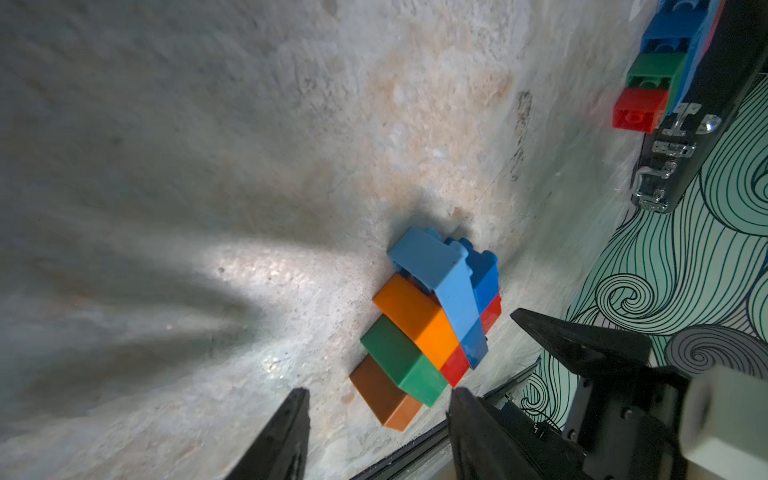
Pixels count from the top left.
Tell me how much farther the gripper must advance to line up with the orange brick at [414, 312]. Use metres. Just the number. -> 0.035
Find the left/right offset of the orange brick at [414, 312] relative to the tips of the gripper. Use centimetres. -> right by 1.6
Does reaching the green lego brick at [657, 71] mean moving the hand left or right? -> right
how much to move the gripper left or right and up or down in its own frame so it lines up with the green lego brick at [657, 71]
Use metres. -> right by 0.235, then up by 0.109
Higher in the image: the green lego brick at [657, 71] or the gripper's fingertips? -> the green lego brick at [657, 71]
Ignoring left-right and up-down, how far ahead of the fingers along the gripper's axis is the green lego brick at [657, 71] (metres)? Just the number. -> 0.201
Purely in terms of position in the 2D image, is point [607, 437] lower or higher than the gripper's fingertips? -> lower
